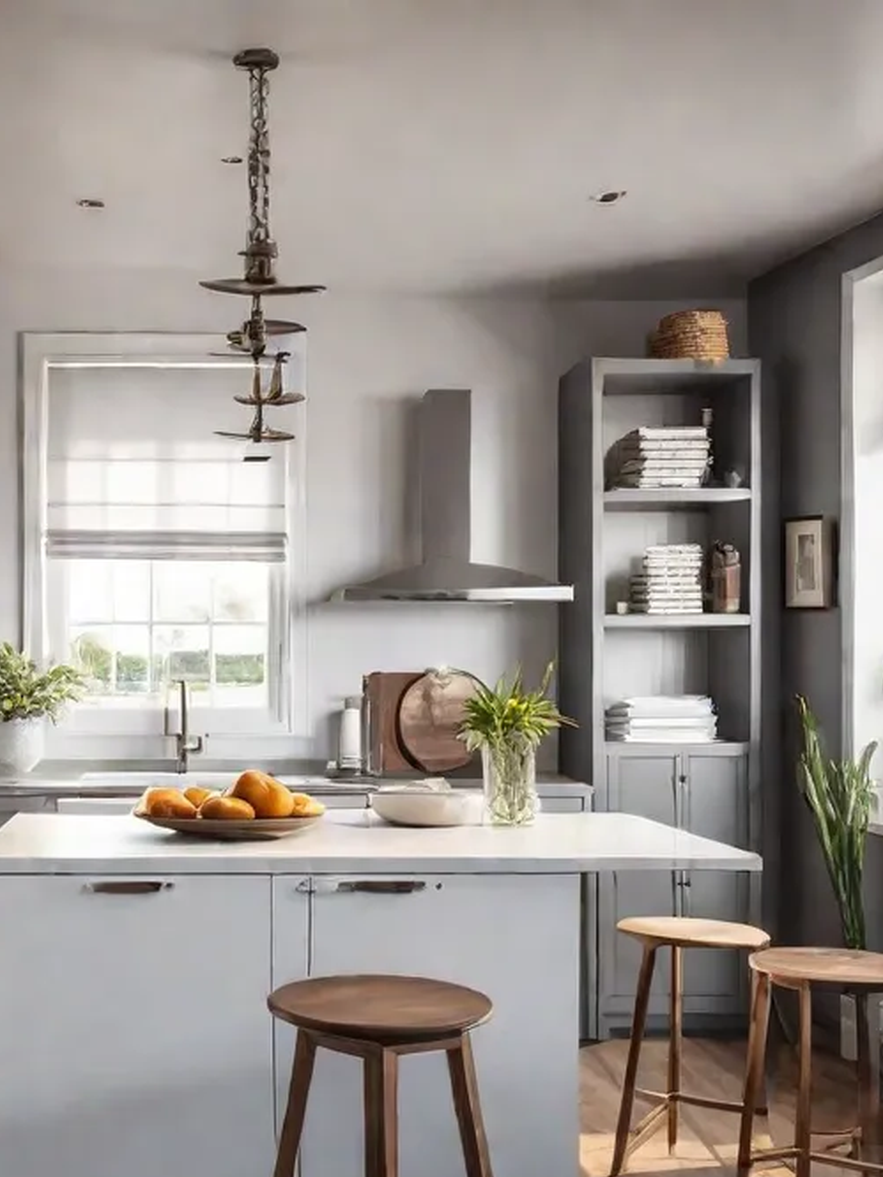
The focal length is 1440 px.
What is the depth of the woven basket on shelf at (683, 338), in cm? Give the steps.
Edge pixels: (648, 335), (729, 335)
Physical size ≈ 28.4 cm
Apparent size = 729 − 648 = 81 px
Distance from the camera = focal length × physical size ÷ apparent size = 1440 × 28.4 ÷ 81 = 504.9 cm
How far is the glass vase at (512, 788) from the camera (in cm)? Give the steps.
Edge pixels: (507, 743), (513, 825)
Physical size ≈ 19.8 cm
Apparent size = √((513 − 507)² + (825 − 743)²) = 82 px
Distance from the camera = focal length × physical size ÷ apparent size = 1440 × 19.8 ÷ 82 = 347.7 cm
